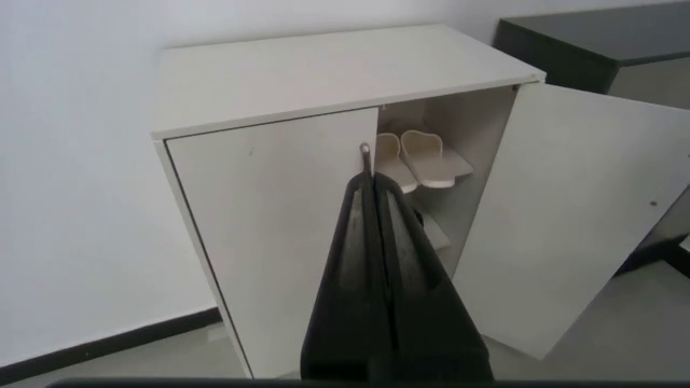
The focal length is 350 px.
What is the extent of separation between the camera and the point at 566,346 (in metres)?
1.10

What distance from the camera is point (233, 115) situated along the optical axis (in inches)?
14.31

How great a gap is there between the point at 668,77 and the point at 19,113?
1.05 m

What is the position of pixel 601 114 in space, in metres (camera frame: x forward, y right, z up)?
(0.473, 0.348, 0.114)

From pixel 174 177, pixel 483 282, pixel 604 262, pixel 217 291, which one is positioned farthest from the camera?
pixel 483 282

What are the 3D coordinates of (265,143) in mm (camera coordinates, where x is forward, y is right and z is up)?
(390, -85, 61)

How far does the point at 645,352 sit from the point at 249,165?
1.33 metres

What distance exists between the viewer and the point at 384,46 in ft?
1.82

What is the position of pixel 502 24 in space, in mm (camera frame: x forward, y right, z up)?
(709, 323, 354)

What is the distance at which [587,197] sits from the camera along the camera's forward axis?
55.0 cm

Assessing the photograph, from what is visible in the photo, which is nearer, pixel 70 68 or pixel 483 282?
pixel 70 68

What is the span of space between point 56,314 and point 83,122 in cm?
50.2

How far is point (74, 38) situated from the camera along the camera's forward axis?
51.0 centimetres

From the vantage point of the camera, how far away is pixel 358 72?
46.6 cm

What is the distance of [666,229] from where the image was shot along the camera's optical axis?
111.0cm

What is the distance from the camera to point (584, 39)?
0.61 m

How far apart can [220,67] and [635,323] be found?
4.526 ft

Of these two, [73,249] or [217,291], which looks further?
[73,249]

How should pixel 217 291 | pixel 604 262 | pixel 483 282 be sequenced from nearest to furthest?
1. pixel 217 291
2. pixel 604 262
3. pixel 483 282

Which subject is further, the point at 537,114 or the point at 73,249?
the point at 73,249

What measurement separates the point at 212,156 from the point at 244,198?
0.226 feet

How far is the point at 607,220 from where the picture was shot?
0.56 meters

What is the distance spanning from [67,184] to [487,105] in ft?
2.45
